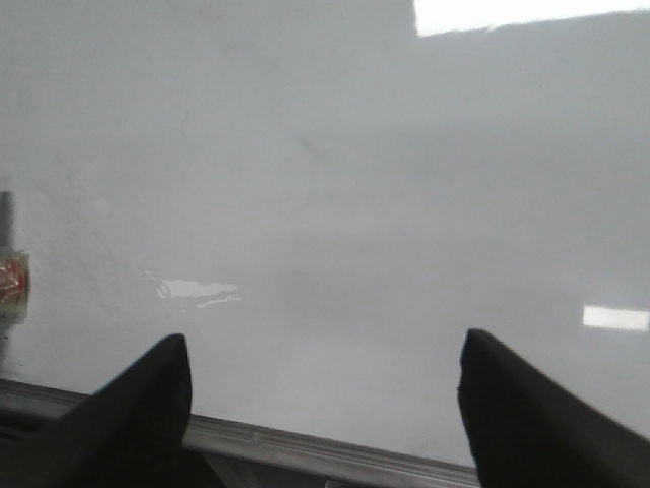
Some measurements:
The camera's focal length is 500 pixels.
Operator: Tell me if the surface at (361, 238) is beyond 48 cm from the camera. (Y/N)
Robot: N
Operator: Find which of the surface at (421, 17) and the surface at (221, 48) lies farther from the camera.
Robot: the surface at (221, 48)
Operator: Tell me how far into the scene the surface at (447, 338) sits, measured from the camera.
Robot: around 26.4 cm
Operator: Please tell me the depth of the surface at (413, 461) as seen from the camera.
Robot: around 26.4 cm
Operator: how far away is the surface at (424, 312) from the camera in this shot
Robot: around 26.7 cm
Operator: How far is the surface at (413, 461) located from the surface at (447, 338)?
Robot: around 6.7 cm
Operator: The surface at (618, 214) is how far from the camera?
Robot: around 23.7 cm
